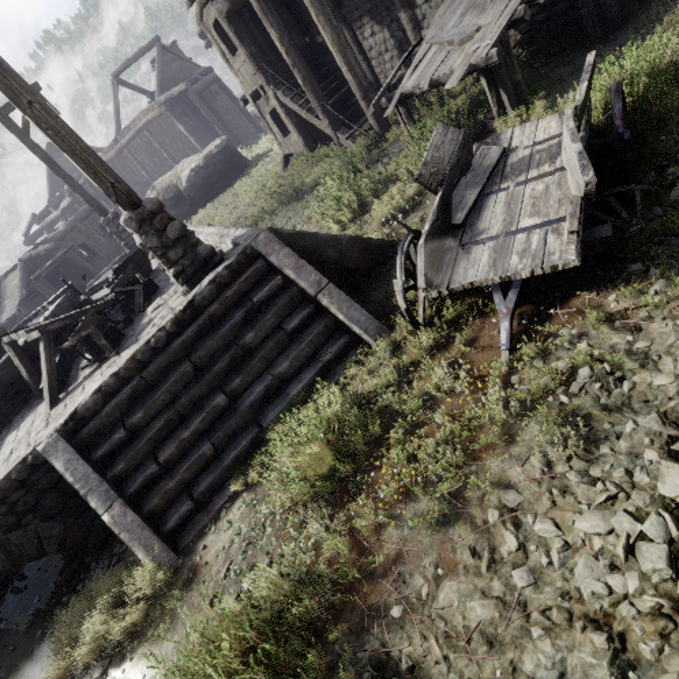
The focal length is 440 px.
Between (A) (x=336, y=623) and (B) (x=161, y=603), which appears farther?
(B) (x=161, y=603)

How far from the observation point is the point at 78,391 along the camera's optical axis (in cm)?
657

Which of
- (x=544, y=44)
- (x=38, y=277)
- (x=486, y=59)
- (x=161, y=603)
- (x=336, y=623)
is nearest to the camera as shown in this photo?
(x=336, y=623)

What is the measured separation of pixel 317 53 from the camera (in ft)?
50.6

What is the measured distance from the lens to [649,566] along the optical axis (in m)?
2.27

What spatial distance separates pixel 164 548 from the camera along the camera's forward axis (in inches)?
196

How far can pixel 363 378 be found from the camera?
528 centimetres

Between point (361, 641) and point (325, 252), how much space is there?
513 centimetres

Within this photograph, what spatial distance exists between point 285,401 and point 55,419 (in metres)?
3.35

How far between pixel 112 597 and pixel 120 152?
114 feet

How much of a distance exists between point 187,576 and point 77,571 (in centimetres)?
259

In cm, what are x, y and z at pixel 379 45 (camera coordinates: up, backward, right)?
(838, -1326, 122)

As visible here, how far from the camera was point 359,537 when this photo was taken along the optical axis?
11.5 feet

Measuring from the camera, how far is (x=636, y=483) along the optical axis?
2656mm

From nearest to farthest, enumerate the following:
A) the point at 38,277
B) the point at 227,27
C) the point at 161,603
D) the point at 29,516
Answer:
1. the point at 161,603
2. the point at 29,516
3. the point at 227,27
4. the point at 38,277

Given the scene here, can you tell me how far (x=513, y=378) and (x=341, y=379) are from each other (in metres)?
2.16

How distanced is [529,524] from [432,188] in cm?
398

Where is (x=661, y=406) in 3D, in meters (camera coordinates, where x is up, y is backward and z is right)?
(-0.48, -2.90, 2.28)

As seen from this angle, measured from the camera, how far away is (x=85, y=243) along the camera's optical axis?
2575 cm

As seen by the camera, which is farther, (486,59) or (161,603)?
(486,59)

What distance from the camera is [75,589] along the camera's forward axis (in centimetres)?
585

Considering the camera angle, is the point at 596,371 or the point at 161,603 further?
the point at 161,603

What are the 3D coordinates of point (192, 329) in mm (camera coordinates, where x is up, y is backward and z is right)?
(99, -5906, -1900)
